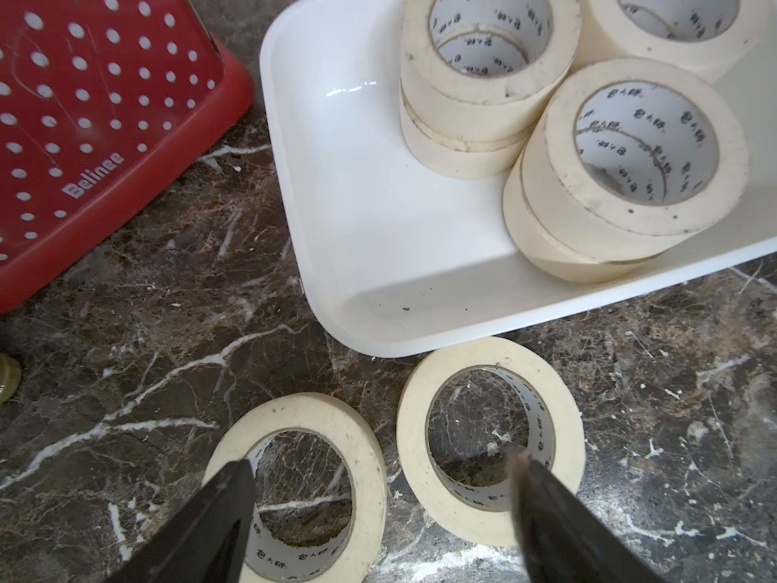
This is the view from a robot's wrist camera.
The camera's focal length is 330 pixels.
For the TCP to aim directly at the tape roll seen at (342, 559), the required in-plane correction is two centimetres to the left and thirteen centimetres down.
Seen from the camera, the tape roll seen at (342, 559) lies at a depth of nineteen centimetres.
